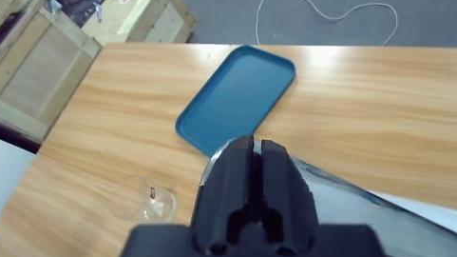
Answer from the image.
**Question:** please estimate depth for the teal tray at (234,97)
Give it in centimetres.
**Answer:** 55.4 cm.

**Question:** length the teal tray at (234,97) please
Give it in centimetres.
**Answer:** 23.5 cm.

